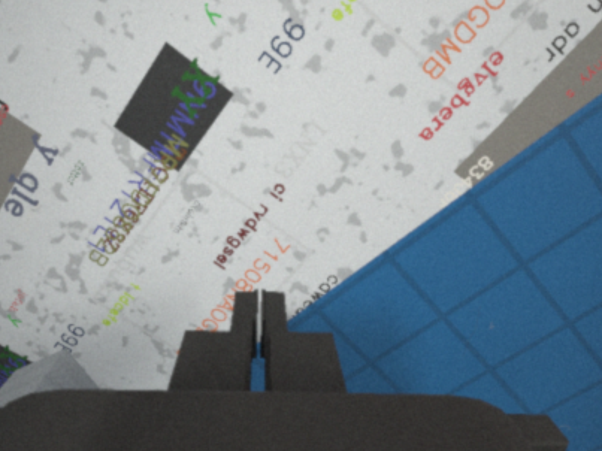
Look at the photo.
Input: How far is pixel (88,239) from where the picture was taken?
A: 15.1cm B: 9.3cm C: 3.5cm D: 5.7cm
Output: A
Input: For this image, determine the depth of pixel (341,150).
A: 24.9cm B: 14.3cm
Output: B
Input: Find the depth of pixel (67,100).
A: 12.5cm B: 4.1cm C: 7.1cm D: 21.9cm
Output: A
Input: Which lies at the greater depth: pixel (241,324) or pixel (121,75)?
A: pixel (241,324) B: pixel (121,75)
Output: B
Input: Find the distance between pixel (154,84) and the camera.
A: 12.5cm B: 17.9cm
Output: A
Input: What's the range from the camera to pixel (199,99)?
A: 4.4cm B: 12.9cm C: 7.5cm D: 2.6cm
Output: B
